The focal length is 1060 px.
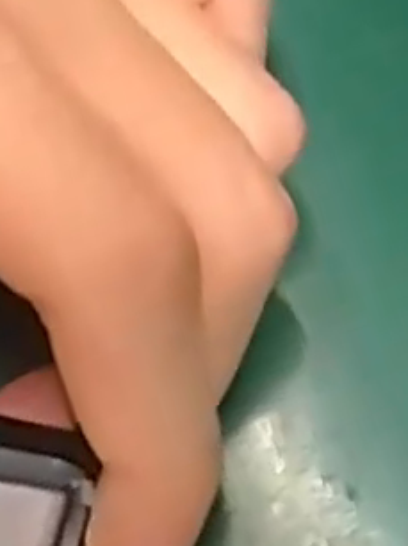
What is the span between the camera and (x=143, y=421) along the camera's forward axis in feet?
0.39

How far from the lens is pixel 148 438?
11.8cm

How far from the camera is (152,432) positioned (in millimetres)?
118

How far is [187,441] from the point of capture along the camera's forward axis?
0.390ft

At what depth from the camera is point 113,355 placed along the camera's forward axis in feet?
0.37

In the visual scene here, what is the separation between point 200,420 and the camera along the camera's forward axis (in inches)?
4.65

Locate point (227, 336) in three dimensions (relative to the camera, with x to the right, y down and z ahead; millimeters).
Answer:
(3, 8, 132)

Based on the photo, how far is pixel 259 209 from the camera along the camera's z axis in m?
0.13

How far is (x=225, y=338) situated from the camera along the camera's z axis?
13.1 centimetres

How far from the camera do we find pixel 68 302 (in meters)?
0.11
